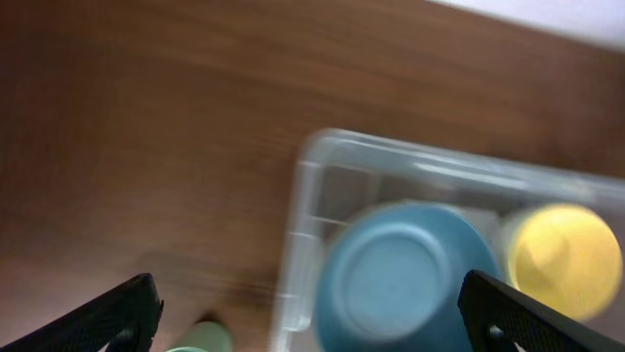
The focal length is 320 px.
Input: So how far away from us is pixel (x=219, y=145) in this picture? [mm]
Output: I'd estimate 384 mm.
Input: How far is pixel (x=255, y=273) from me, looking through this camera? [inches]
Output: 15.2 in or so.
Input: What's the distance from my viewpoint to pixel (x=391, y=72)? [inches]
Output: 15.7 in from the camera.
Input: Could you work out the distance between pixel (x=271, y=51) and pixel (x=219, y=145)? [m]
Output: 0.132 m or so.
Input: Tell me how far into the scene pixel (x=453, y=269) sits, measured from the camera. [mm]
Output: That's 365 mm.
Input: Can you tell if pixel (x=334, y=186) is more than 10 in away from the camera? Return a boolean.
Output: True
